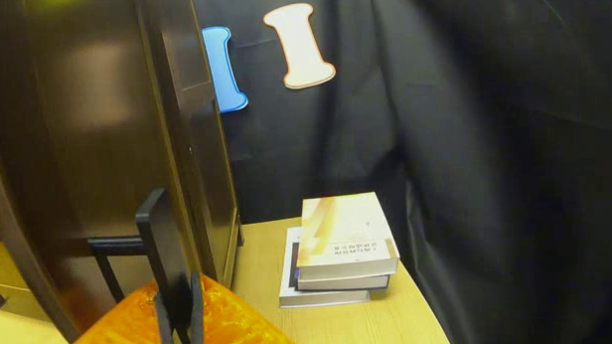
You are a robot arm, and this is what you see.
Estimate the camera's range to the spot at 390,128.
Looks like 1.012 m.

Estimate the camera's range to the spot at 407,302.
Looks like 0.510 m.

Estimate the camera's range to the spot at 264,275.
Looks like 0.636 m.

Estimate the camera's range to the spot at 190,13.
Looks like 0.471 m.

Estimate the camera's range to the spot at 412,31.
Looks like 0.807 m.

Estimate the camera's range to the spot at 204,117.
Looks like 0.451 m.

